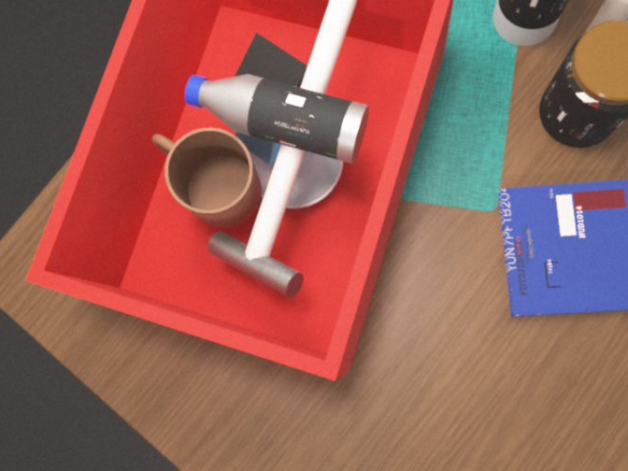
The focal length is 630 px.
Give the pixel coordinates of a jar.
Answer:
(601, 83)

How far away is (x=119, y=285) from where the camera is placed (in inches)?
29.44

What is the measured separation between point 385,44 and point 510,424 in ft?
1.518

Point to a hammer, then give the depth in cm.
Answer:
(285, 172), 61.9 cm

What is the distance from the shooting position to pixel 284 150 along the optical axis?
61.7 centimetres

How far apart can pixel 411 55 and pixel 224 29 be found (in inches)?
9.31

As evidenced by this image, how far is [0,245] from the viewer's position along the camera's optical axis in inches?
30.88

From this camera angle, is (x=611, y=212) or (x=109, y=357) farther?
(x=109, y=357)

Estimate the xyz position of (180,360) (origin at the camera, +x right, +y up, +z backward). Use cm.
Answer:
(-15.4, -14.4, -73.2)

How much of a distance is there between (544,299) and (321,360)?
28.3cm

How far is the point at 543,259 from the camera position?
2.257 ft

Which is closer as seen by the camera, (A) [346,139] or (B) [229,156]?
(A) [346,139]

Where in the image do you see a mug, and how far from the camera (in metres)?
(211,176), 0.719 metres

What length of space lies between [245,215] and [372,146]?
0.175 meters

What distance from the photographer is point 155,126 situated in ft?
2.371

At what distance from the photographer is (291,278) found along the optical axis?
61.0cm

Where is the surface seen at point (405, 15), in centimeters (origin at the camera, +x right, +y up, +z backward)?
(9.9, 23.9, -68.2)

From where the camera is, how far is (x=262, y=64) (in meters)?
0.649

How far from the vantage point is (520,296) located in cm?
68.4
